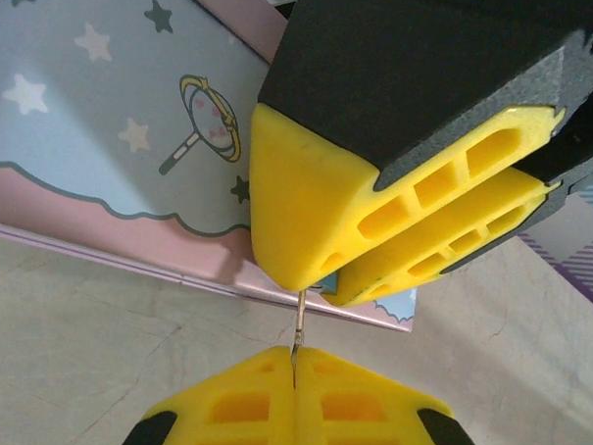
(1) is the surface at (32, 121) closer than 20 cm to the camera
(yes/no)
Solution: yes
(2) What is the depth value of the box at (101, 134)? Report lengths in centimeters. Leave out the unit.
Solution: 7.8
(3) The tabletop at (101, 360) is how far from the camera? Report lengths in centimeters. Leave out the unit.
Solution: 18.8
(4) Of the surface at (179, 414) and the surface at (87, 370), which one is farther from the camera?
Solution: surface at (87, 370)
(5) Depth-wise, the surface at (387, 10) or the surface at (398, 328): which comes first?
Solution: surface at (387, 10)
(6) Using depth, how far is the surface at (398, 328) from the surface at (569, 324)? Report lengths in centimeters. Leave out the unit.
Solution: 40.4
